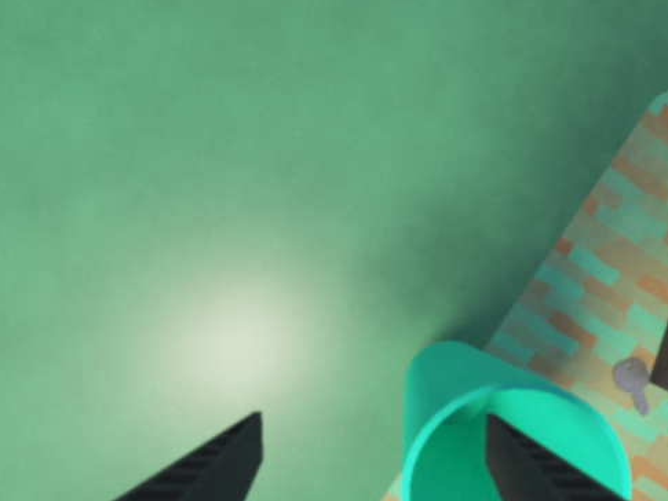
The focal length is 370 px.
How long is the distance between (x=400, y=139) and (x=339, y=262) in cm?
8.7

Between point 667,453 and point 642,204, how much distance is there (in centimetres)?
17.1

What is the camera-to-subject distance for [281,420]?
246 millimetres

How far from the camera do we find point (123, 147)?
0.26 m

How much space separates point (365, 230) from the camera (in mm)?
241

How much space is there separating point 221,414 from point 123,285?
0.351 ft

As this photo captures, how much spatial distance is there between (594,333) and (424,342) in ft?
0.37

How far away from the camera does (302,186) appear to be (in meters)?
0.24

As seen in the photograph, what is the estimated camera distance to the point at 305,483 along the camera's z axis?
0.24 meters

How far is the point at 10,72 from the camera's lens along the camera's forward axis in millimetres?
263

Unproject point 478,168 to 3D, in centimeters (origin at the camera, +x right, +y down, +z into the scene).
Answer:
(9.4, -5.2, 23.4)

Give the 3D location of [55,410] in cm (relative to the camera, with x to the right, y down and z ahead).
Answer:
(-18.5, 10.9, 26.0)

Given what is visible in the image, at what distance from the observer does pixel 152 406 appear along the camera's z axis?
0.833 ft

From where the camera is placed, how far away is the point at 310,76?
24.5 cm
